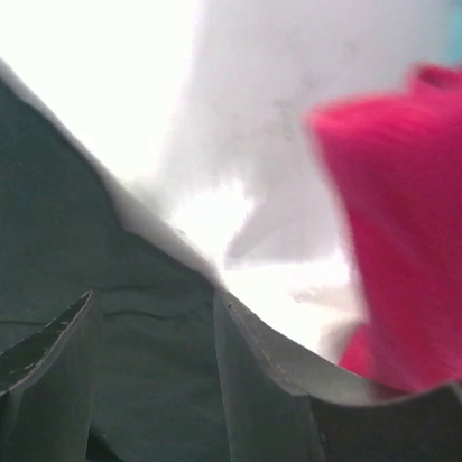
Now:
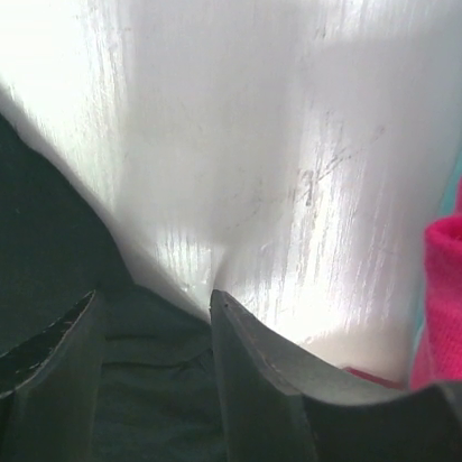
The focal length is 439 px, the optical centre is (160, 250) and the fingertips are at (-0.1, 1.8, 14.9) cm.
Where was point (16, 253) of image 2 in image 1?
[26, 207]
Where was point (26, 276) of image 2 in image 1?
[37, 228]
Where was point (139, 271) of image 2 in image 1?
[133, 219]
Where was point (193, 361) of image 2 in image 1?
[192, 313]
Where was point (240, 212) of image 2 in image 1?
[220, 152]
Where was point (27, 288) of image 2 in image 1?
[40, 241]
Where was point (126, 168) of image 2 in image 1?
[114, 117]
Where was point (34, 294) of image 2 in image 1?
[46, 246]
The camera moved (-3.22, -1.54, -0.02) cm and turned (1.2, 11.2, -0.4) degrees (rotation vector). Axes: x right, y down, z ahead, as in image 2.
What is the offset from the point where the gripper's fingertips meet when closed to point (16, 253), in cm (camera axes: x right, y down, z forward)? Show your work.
Match in image 1: (26, 207)
Lens distortion: small
Corrected for the turn = (26, 207) rotated by (-1.2, -11.2, 0.4) degrees = (-74, 212)
Shift in x = -74 − 16 = -90 px
Pixels from centre = -74 − 160 = -234 px
Depth = (focal length × move right − pixels from centre × move ahead) ÷ shift = (439 × (-3.22) − (-234) × (-0.02)) ÷ (-90) = (-1413.58 − 4.68) ÷ (-90) = -1418.26 ÷ (-90) = 15.8 cm
Right of the camera = (x − centre x) × depth ÷ focal length = (16 − 160) × 15.8 ÷ 439 = -5.2 cm
Down from the camera = (y − centre y) × depth ÷ focal length = (253 − 250) × 15.8 ÷ 439 = 0.1 cm
Offset = (right, down, depth) − fingertips = (-5.2, 0.1, 15.8) − (-0.1, 1.8, 14.9) = (-5.1, -1.7, 0.9) cm
Between the fingers? no
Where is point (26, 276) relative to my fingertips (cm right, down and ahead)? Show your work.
Match in image 1: (37, 228)
Lens distortion: small
Corrected for the turn = (37, 228) rotated by (-1.2, -11.2, 0.4) degrees = (-62, 235)
Shift in x = -62 − 26 = -88 px
Pixels from centre = -62 − 160 = -222 px
Depth = (focal length × move right − pixels from centre × move ahead) ÷ shift = (439 × (-3.22) − (-222) × (-0.02)) ÷ (-88) = (-1413.58 − 4.44) ÷ (-88) = -1418.02 ÷ (-88) = 16.1 cm
Right of the camera = (x − centre x) × depth ÷ focal length = (26 − 160) × 16.1 ÷ 439 = -4.9 cm
Down from the camera = (y − centre y) × depth ÷ focal length = (276 − 250) × 16.1 ÷ 439 = 1.0 cm
Offset = (right, down, depth) − fingertips = (-4.9, 1.0, 16.1) − (-0.1, 1.8, 14.9) = (-4.8, -0.8, 1.2) cm
Between the fingers? maybe
